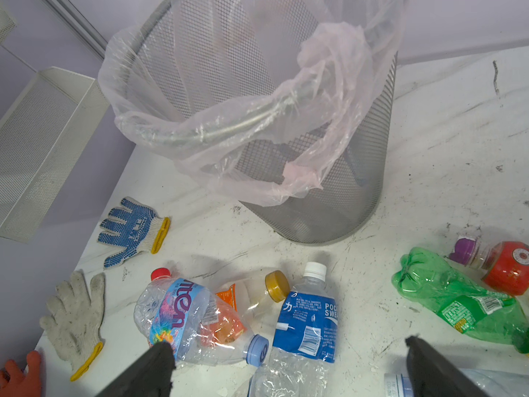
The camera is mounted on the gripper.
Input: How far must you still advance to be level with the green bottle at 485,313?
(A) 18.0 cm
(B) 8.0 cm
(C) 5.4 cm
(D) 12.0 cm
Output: D
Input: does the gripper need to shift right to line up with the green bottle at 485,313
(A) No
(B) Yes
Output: B
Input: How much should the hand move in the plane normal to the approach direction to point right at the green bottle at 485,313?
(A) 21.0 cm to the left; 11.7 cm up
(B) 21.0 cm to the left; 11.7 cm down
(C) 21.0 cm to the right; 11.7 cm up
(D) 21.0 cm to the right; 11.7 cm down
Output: D
